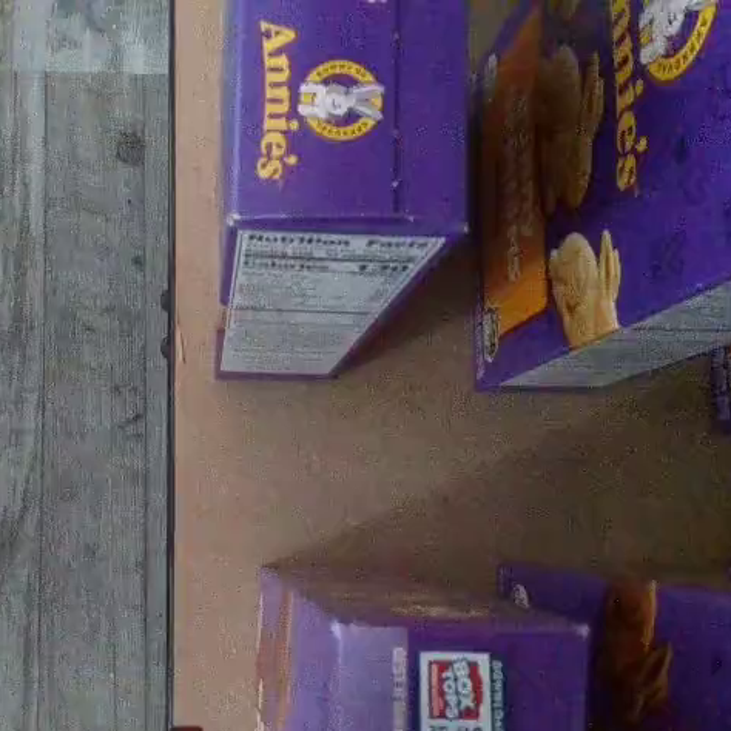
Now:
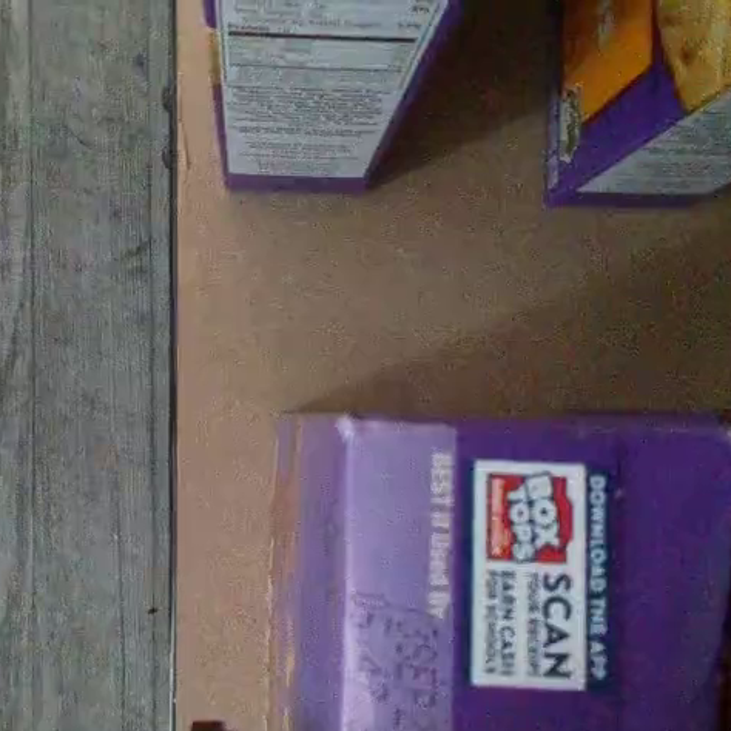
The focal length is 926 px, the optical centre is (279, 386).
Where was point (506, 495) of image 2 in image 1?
[440, 675]
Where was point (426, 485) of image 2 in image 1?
[389, 668]
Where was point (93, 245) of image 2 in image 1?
[95, 415]
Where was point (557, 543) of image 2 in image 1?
[473, 706]
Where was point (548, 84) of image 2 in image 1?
[473, 292]
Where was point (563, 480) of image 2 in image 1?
[476, 663]
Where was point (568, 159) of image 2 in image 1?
[490, 360]
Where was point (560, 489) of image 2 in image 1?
[474, 670]
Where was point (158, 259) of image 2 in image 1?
[151, 425]
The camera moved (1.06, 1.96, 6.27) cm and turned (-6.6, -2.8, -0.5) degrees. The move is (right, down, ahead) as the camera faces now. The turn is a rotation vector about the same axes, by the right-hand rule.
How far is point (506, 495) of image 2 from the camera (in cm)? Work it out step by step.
Same point in image 1: (440, 675)
Lens distortion: small
With the camera's turn undone = (440, 675) rotated by (6.6, 2.8, 0.5) degrees = (480, 565)
Parallax in y = 565 - 495 = 70 px
Pixels from centre = 565 - 386 = 179 px
Depth = (focal length * move down - pixels from centre * move ahead) / parallax = (926 * 1.96 - 179 * 6.27) / 70 = (1814.96 - 1122.33) / 70 = 692.63 / 70 = 9.9 cm
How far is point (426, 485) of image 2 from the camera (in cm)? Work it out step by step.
Same point in image 1: (389, 668)
Lens distortion: small
With the camera's turn undone = (389, 668) rotated by (6.6, 2.8, 0.5) degrees = (430, 558)
Parallax in y = 558 - 485 = 73 px
Pixels from centre = 558 - 386 = 172 px
Depth = (focal length * move down - pixels from centre * move ahead) / parallax = (926 * 1.96 - 172 * 6.27) / 73 = (1814.96 - 1078.44) / 73 = 736.52 / 73 = 10.1 cm
